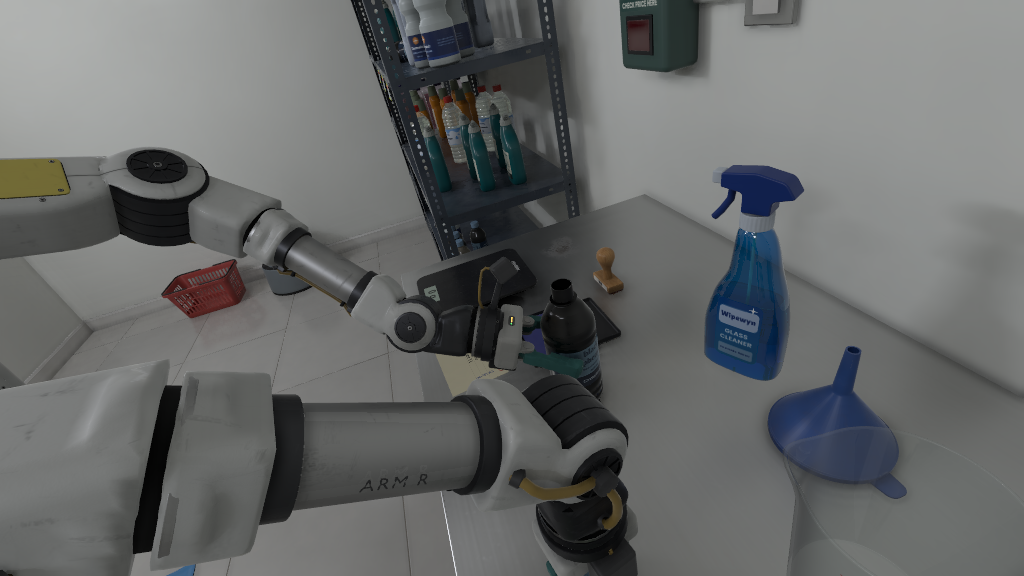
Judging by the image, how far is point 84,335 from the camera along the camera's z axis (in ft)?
10.164

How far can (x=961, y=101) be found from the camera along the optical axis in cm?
43.4

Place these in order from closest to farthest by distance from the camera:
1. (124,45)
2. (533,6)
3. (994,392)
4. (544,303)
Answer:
(994,392), (544,303), (533,6), (124,45)

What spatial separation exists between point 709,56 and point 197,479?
2.807 ft

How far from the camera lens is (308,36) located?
108.22 inches

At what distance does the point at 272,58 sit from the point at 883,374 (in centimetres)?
333.7

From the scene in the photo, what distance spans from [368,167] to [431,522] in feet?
8.388

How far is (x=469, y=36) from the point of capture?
3.995ft

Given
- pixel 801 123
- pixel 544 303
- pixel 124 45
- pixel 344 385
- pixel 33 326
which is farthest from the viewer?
pixel 33 326

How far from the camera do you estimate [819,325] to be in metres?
0.608

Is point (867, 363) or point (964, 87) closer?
point (964, 87)

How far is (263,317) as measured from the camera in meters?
2.850

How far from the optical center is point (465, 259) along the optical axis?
984mm

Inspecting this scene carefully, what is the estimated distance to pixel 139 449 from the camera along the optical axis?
0.139m

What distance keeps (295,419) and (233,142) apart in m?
3.392

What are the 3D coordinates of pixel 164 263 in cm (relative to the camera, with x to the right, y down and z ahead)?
(-248.2, -17.5, 312.4)

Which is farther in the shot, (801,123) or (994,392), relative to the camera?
(801,123)

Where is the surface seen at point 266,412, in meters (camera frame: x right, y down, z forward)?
(-0.099, 0.050, 0.176)

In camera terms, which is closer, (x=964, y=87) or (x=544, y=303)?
(x=964, y=87)

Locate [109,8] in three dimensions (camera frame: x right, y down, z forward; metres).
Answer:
(-2.233, -1.551, 2.427)

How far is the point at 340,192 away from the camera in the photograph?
3.248 meters

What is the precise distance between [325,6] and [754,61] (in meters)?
2.912

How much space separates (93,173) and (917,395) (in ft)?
2.971
